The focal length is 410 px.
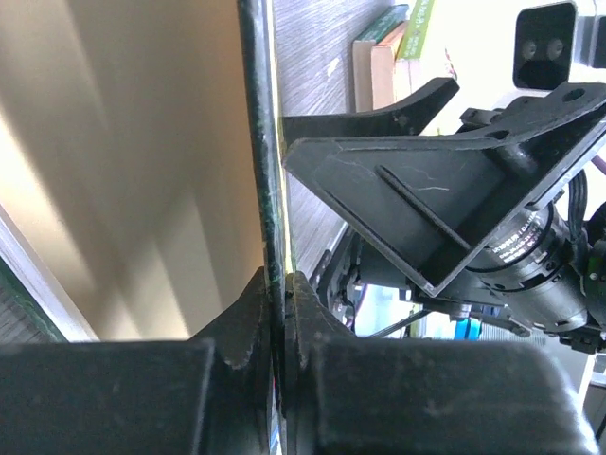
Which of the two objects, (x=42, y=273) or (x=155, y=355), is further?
(x=42, y=273)

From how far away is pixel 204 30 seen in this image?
0.182 meters

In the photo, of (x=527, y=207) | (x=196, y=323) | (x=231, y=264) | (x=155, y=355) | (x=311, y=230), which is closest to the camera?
(x=155, y=355)

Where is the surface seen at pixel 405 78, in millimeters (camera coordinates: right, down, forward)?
(93, -136, 377)

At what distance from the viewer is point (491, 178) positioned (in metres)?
0.167

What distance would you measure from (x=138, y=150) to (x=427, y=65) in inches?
13.04

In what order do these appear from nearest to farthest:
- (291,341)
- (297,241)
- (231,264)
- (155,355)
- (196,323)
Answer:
1. (155,355)
2. (291,341)
3. (196,323)
4. (231,264)
5. (297,241)

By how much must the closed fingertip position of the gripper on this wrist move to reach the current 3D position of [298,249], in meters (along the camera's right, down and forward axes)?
(0.005, -0.001, 0.171)

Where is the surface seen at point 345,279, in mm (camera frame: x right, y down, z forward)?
(42, 52, 417)

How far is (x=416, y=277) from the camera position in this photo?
0.168 meters

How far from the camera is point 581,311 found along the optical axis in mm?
236

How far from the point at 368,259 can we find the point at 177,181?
28.3 centimetres

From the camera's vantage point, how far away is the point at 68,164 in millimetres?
126

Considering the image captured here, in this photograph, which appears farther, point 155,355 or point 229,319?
point 229,319

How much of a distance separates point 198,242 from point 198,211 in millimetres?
15

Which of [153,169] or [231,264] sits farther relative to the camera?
[231,264]

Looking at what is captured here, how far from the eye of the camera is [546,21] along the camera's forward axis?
21.3cm

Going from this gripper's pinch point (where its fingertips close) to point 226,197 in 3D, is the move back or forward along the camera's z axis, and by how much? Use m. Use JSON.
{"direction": "forward", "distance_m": 0.067}

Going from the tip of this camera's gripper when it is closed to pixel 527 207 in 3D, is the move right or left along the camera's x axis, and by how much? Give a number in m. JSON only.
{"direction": "right", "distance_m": 0.096}

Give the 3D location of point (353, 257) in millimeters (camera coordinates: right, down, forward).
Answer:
(52, 31, 429)

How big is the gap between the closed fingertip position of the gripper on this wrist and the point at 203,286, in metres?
0.071

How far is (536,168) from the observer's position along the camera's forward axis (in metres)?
0.159

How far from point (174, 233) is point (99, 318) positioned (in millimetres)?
49

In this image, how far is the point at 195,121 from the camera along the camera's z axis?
18.5 cm

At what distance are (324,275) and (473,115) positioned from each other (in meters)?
0.195

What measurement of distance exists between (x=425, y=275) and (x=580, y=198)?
0.101 m

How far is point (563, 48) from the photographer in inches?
8.27
